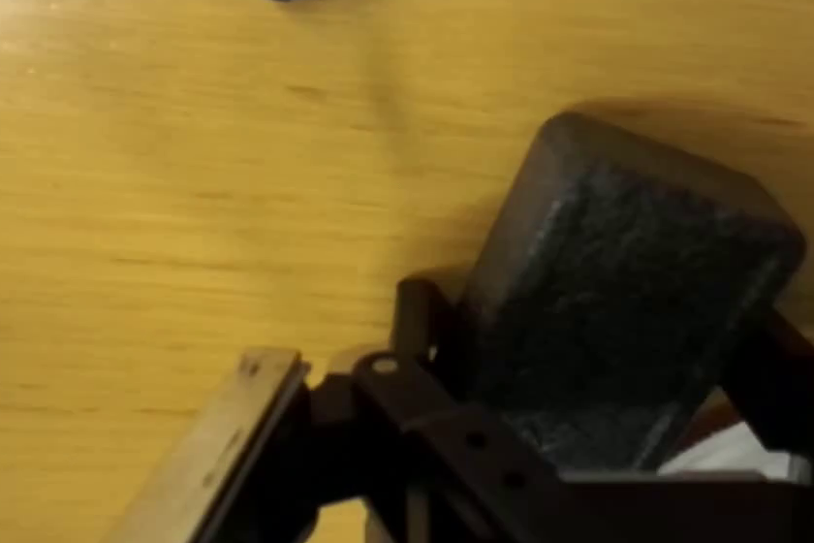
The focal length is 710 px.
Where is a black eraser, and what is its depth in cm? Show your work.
Pixel: (635, 268)
Opposite edges: (499, 212), (720, 371)
Span in pixels = sqrt((720 - 499)^2 + (371 - 212)^2) = 272 px
Physical span: about 5.3 cm
Depth = focal length * physical span / span in pixels = 710 * 5.3 / 272 = 13.8 cm
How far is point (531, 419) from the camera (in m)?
0.143
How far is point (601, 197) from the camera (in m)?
0.122
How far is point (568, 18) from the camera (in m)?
0.136
